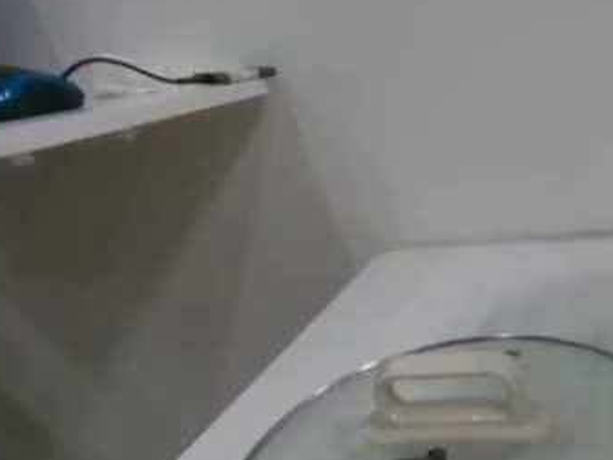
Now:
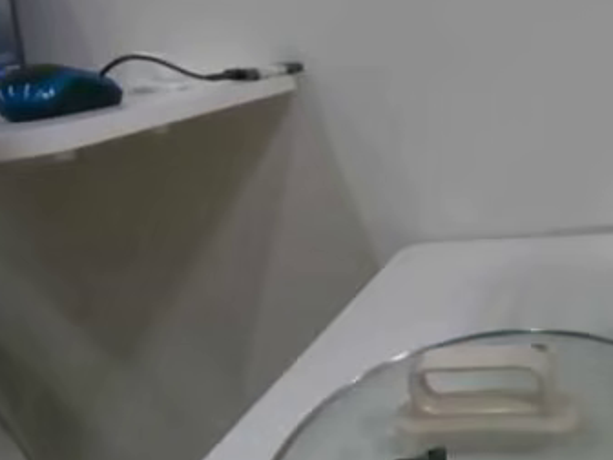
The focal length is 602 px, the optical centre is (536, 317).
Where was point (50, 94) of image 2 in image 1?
[5, 96]
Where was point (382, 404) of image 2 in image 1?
[351, 413]
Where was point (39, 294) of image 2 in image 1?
[3, 304]
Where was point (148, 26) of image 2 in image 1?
[115, 28]
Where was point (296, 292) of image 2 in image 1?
[270, 300]
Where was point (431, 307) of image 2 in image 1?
[405, 313]
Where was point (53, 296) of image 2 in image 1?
[19, 305]
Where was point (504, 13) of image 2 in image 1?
[478, 16]
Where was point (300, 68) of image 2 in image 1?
[273, 72]
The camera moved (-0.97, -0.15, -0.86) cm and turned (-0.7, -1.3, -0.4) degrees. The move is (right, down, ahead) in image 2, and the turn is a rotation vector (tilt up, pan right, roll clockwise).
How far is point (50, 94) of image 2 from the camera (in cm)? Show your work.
Same point in image 1: (5, 96)
Lens distortion: too large to triangulate
Estimated depth ≈ 45.9 cm
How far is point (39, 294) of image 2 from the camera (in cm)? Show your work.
Same point in image 1: (3, 304)
Lens distortion: too large to triangulate
Estimated depth ≈ 87.4 cm
